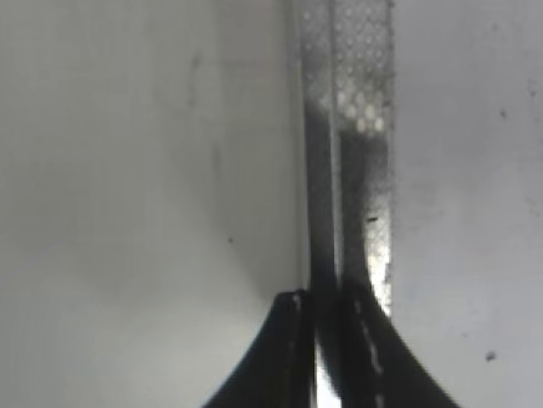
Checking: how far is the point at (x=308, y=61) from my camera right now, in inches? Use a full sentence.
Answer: Looking through the camera, the point at (x=308, y=61) is about 4.1 inches away.
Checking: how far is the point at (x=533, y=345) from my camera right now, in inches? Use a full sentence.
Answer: Looking through the camera, the point at (x=533, y=345) is about 5.1 inches away.
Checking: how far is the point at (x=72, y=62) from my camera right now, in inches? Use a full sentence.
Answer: Looking through the camera, the point at (x=72, y=62) is about 4.2 inches away.
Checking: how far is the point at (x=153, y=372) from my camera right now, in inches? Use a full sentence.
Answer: Looking through the camera, the point at (x=153, y=372) is about 5.1 inches away.
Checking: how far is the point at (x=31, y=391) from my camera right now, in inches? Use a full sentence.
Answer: Looking through the camera, the point at (x=31, y=391) is about 5.1 inches away.
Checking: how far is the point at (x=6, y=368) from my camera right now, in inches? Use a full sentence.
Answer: Looking through the camera, the point at (x=6, y=368) is about 5.0 inches away.
